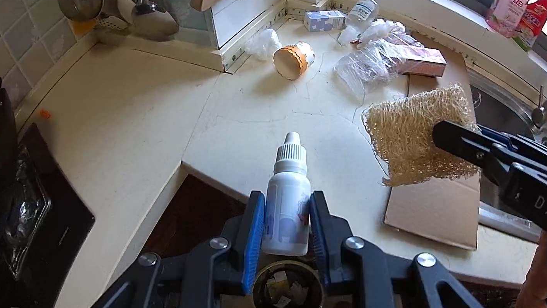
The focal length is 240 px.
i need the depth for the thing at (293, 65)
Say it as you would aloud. thirty-nine centimetres
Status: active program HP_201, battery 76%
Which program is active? HP_201
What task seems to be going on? A small white bottle seems to be being dropped into a bin below the counter, as if clearing up.
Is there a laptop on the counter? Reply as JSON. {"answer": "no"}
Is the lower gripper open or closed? Closed around an object
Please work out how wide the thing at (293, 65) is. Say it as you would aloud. seven centimetres
